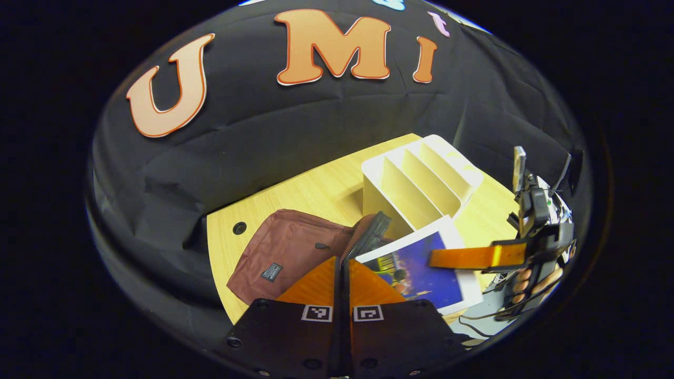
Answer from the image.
Prompt: From where the camera sits, does the spot at x=309, y=222 lie nearer than the spot at x=433, y=108? Return JSON.
Response: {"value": true}

Prompt: By how much does the camera's distance to the spot at x=325, y=158 exceed its distance to the spot at x=241, y=260 (inches)? Return JSON.
Response: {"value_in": 13.7}

Prompt: What's the spatial distance between the spot at x=325, y=158 and the spot at x=236, y=126 (inches)? Return JSON.
Response: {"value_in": 14.6}

